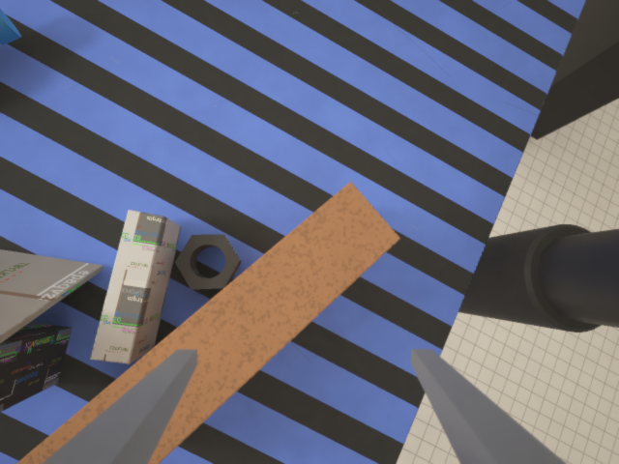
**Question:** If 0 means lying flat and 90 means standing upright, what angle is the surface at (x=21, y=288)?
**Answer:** Around 65°

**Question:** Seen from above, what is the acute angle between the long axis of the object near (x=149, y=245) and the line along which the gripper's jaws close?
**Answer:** Around 81°

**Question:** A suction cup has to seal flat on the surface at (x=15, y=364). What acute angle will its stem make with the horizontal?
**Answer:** Around 0°

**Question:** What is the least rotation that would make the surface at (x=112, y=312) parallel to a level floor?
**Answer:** Around 0°

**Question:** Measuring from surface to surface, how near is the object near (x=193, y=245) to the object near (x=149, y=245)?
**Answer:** Around 0.7 centimetres

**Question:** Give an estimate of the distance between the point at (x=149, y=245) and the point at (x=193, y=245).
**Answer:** Around 3.2 centimetres

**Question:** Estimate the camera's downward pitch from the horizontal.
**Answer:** Around 79°

